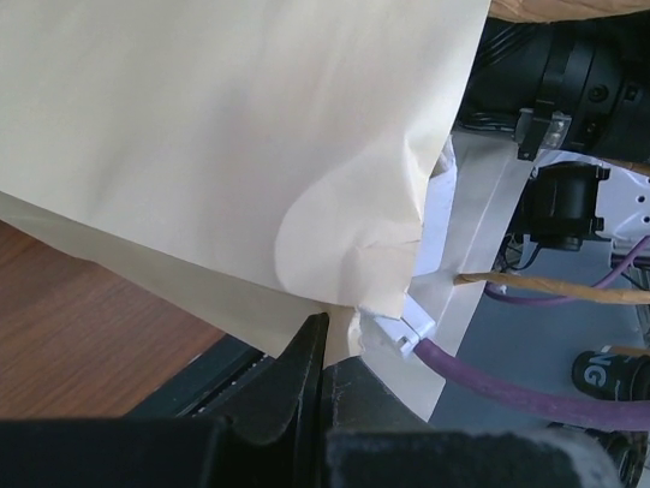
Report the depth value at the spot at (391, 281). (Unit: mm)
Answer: The camera is 112 millimeters from the spot at (391, 281).
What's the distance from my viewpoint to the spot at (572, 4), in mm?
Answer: Maybe 142 millimeters.
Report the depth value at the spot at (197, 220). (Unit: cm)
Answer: It's roughly 13.8 centimeters from the lens.
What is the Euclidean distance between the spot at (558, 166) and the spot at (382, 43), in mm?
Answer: Around 405 millimeters.
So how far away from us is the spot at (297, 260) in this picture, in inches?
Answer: 4.7 inches, roughly.
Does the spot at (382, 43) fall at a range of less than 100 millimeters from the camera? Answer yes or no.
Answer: No
